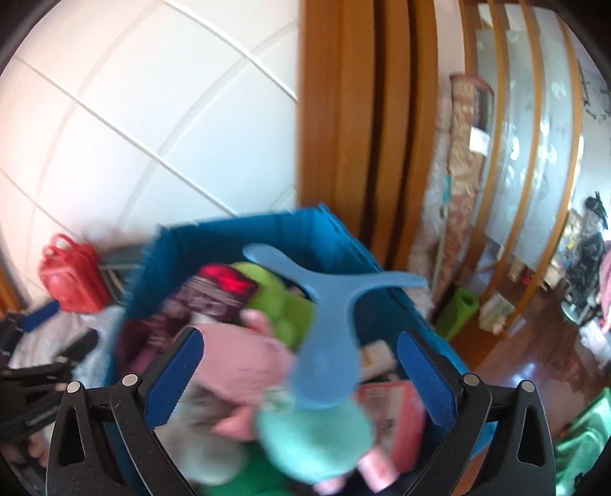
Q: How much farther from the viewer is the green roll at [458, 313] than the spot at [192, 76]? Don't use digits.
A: five hundred four millimetres
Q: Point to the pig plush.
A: [312, 435]
